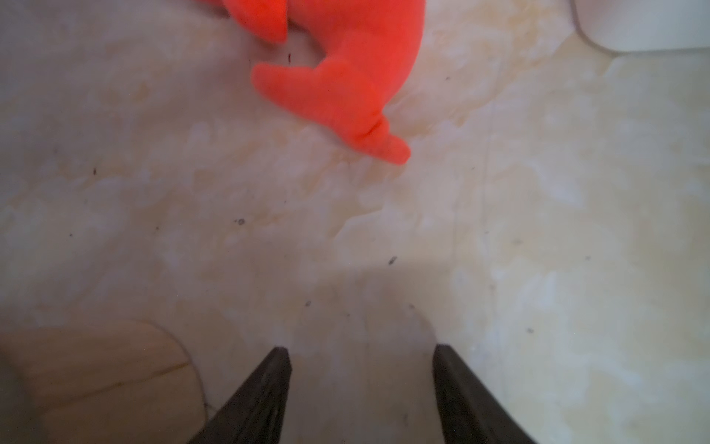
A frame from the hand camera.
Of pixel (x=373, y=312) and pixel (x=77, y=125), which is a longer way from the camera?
Pixel (x=77, y=125).

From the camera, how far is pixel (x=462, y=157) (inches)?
4.8 inches.

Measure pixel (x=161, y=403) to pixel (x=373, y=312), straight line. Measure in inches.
3.7 inches.

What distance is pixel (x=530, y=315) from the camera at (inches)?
3.9 inches.

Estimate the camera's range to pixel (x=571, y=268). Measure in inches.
4.0 inches.

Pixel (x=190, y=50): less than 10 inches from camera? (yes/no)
Yes.

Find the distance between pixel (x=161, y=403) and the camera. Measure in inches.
4.1 inches.

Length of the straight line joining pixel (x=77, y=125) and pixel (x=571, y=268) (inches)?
10.9 inches.

